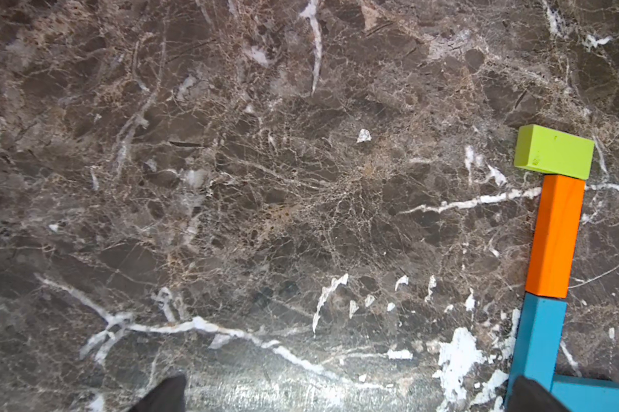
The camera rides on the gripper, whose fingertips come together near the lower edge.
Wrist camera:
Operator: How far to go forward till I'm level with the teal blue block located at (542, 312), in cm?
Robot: 14.0 centimeters
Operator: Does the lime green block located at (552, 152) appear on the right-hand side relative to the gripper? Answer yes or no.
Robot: Yes
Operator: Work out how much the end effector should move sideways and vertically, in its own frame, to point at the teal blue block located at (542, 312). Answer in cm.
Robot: 15.2 centimeters right, then 10.2 centimeters down
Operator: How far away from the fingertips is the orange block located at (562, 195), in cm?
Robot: 24.5 centimeters
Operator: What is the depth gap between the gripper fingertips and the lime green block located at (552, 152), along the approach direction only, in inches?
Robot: 7.4 inches
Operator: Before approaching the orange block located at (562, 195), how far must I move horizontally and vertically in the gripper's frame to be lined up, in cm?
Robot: 16.7 centimeters right, then 2.4 centimeters down
